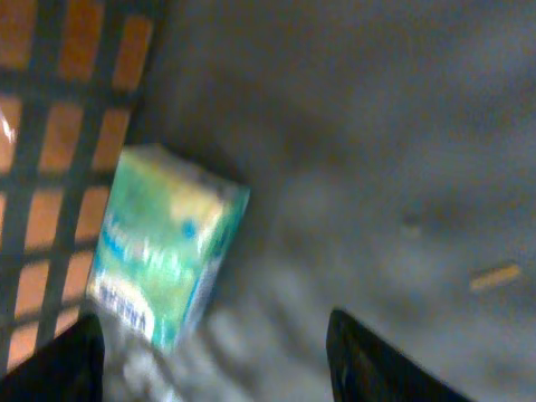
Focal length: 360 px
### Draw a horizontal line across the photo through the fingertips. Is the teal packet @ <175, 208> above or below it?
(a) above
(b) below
a

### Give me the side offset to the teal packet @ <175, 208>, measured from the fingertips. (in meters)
Left: 0.014 m

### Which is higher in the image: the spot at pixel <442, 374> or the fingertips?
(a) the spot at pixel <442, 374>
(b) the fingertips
b

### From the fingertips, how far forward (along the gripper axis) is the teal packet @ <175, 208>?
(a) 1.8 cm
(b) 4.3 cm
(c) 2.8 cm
b

